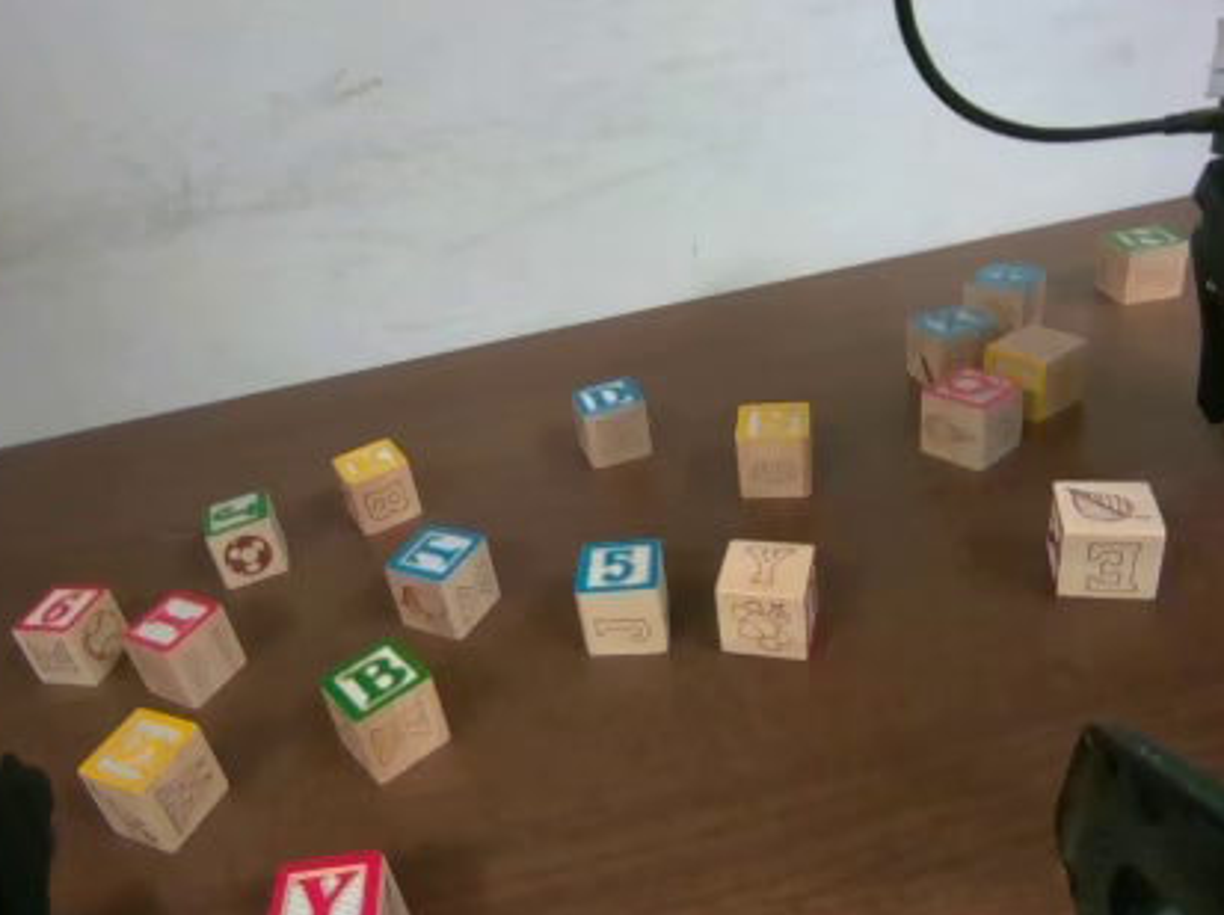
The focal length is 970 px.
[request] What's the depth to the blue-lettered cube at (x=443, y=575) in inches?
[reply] 14.4
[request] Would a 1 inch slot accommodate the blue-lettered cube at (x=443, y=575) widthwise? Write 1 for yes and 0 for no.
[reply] 0
